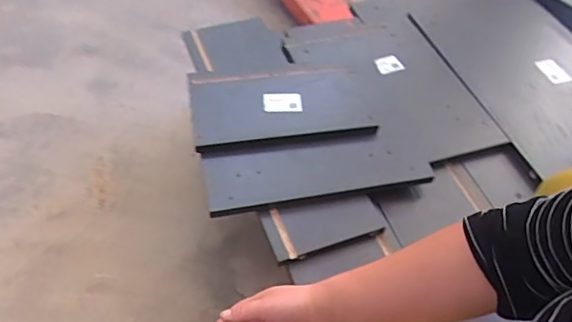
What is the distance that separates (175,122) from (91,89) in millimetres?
216

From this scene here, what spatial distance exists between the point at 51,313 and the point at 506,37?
3.297ft

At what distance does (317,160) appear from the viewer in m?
0.754

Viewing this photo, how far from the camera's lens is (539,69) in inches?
37.59

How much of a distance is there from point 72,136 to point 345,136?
606 mm

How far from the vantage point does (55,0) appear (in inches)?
49.14

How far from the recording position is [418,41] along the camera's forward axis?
3.069 ft

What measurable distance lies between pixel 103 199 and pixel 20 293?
22.5 cm

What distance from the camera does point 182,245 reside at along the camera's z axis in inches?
35.33

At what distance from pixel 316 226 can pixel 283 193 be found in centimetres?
6.8

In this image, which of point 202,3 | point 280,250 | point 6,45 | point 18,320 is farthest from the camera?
point 202,3

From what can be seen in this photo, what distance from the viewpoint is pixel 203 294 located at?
851 millimetres

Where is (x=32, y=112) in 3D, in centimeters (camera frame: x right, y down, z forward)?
(-57.7, -11.0, 105.7)

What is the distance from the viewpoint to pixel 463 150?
0.814 m

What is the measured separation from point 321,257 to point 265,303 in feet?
0.565

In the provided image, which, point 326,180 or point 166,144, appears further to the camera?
point 166,144

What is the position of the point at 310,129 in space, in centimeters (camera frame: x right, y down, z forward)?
(3.9, -5.1, 77.1)

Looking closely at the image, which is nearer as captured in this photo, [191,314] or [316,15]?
[191,314]

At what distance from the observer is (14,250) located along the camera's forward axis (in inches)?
33.85

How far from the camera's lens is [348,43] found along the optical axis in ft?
3.177

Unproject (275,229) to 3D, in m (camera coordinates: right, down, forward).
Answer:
(-0.016, 0.100, 0.695)

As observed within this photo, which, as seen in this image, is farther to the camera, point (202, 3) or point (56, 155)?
point (202, 3)

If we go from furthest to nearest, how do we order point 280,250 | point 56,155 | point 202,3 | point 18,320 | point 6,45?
point 202,3 > point 6,45 > point 56,155 > point 18,320 > point 280,250
